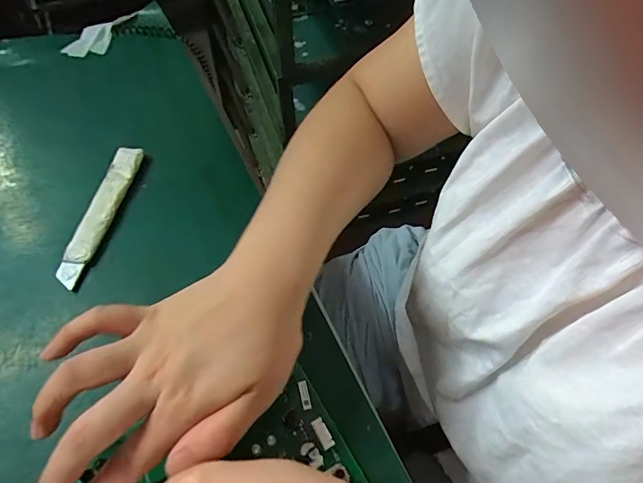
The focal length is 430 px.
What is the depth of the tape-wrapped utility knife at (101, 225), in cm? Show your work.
Opposite edges: (136, 148), (63, 285)
Real size parallel to the image plane ~ 12.6 cm
Size in the image = sqrt((136 - 63)**2 + (285 - 148)**2) = 155 px
Depth = focal length * real size / size in the image = 430 * 12.6 / 155 = 35.0 cm
